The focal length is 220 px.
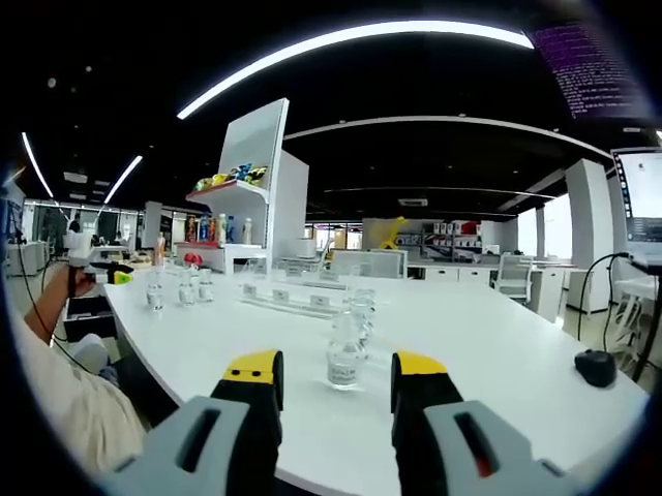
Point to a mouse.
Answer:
(597, 366)

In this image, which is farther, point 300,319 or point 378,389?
point 300,319

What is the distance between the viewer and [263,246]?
1.370 metres

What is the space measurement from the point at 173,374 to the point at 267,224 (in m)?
1.268

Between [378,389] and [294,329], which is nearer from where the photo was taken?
[378,389]

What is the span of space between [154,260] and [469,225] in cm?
688.2

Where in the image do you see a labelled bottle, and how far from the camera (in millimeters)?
(344,349), 223 millimeters

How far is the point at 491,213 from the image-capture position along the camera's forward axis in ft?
16.469

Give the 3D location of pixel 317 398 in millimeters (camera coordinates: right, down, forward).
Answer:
(-25, 165, 198)

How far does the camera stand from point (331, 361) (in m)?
0.222

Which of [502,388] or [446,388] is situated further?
[502,388]

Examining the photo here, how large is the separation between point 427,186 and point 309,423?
531.4cm

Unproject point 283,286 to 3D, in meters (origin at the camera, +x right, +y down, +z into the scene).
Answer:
(-0.148, 0.102, 0.558)

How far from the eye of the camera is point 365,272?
53.45 inches

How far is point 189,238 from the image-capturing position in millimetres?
1358

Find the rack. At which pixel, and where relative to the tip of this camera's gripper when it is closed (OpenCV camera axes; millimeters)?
(295, 301), offset (-123, 78, 400)

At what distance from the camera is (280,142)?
142.2 cm

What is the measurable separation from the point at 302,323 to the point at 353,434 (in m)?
0.316

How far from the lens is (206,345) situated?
278 millimetres

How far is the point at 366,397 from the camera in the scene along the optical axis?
0.202m
